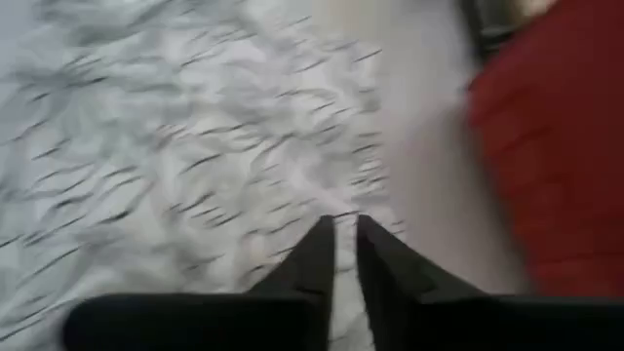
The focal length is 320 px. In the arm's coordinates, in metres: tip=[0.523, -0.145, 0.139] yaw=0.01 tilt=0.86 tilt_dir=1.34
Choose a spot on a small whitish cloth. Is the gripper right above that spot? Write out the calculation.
Small whitish cloth: at (189, 135)
Spot straight below the gripper: (284, 279)
Error right in the image ≈ -0.073 m
Error up in the image ≈ 0.095 m
Image right, in the arm's axes = (cos(yaw), sin(yaw)) = (cos(0.01), sin(0.01)) = (1.000, 0.010)
Image up, in the arm's axes = (-sin(yaw), cos(yaw)) = (-0.010, 1.000)
Move = error right · image right + error up · image up = -0.073 · (1.000, 0.010) + 0.095 · (-0.010, 1.000) = (-0.074, 0.094) m
Goal = tip + move = (0.523, -0.145) + (-0.074, 0.094) = (0.449, -0.051) m
Distance to move = √((-0.074)² + 0.094²) = 0.120 m
Lined up (within 0.02 m)? 0.120 ≥ 0.02, so no
